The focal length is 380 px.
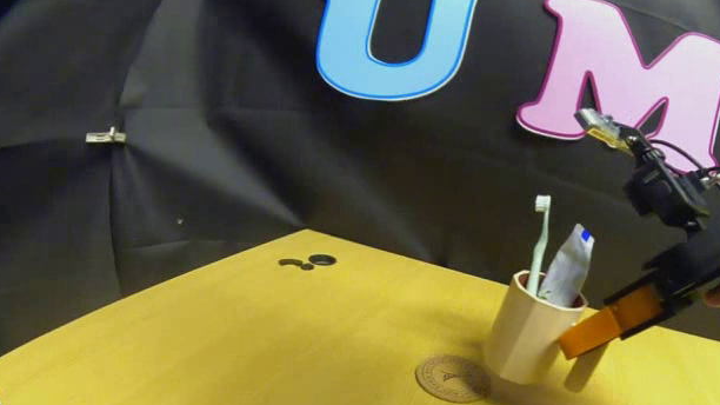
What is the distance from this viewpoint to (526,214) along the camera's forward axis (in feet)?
2.019

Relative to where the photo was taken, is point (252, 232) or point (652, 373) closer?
point (652, 373)

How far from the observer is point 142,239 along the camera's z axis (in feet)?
2.599

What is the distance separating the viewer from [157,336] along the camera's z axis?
398 millimetres

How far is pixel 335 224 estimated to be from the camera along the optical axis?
0.844m

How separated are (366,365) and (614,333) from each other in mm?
277

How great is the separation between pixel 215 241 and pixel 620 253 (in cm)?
85.6

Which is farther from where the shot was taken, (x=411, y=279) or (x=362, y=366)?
(x=411, y=279)

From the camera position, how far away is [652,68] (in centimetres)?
44.0

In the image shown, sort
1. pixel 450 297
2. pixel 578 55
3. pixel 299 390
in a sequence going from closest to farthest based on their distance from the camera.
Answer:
1. pixel 299 390
2. pixel 578 55
3. pixel 450 297

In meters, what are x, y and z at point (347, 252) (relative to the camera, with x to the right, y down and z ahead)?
(-0.027, 0.116, 0.780)

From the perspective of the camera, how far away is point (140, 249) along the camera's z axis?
787 mm

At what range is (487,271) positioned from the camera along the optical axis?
70.2 cm

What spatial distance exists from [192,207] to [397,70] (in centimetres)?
54.9

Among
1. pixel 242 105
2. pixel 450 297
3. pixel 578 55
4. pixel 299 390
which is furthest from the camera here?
pixel 242 105

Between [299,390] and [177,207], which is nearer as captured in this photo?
[299,390]

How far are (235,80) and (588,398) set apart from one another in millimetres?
921

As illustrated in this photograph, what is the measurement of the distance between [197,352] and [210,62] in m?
0.713

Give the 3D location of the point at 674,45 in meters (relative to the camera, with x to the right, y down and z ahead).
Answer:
(0.466, -0.339, 0.411)

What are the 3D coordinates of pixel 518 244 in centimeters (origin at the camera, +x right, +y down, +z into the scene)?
(29.0, 8.2, 64.6)

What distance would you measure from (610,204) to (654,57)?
0.308 m

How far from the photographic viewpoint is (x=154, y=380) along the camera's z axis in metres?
0.318

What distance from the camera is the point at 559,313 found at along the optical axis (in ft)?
0.991
